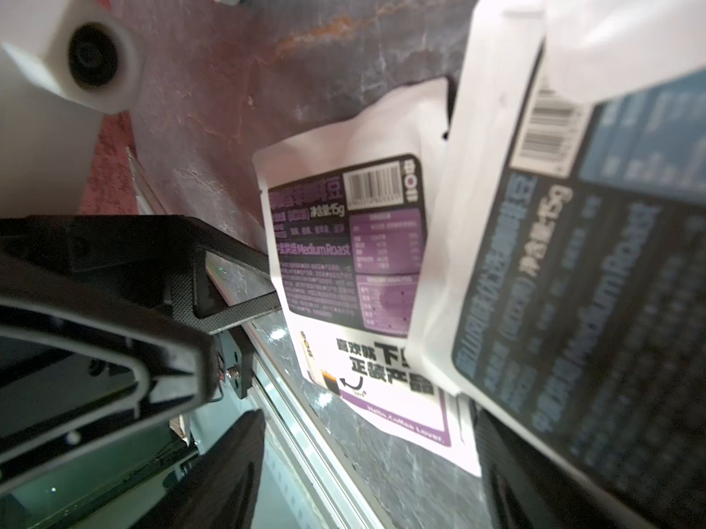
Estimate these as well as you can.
Q: What's the camera's distance to the grey-blue pouch at [636, 274]?
1: 5.0 cm 2: 10.7 cm 3: 49.6 cm 4: 23.0 cm
A: 1
Q: Is the separation between the surface at [423, 403] and the camera under 8.1 cm?
1: Yes 2: No
A: 2
Q: How much farther than the surface at [495, 504] is the surface at [264, 321] from the camera?
1: 22.1 cm 2: 13.5 cm
A: 2
Q: Say the depth of the surface at [340, 403].
1: 1.7 cm 2: 7.7 cm 3: 16.4 cm 4: 3.7 cm
A: 3
Q: What's the camera-distance offset of the surface at [298, 429] beyond the surface at [418, 117]?
1: 6.5 cm 2: 28.6 cm 3: 13.6 cm
A: 3
Q: i need the depth for the surface at [200, 154]
1: 38.0 cm 2: 23.2 cm
A: 2
Q: Next, the distance between the surface at [423, 403] and the grey-blue pouch at [636, 274].
1: 7.8 cm 2: 4.1 cm
A: 1
